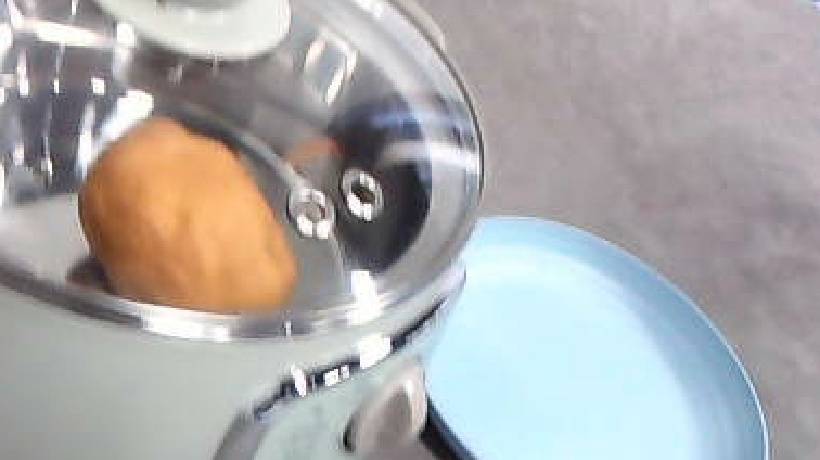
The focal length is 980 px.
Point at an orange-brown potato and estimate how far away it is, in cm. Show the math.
Location: (181, 228)
Opposite edges: (106, 276), (256, 189)
Apparent span = sqrt((256 - 106)^2 + (276 - 189)^2) = 173 px
Real span ≈ 6.6 cm
Depth = focal length * real span / apparent span = 980 * 6.6 / 173 = 37.4 cm
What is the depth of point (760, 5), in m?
0.92
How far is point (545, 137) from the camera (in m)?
0.65
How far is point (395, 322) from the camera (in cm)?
31.7
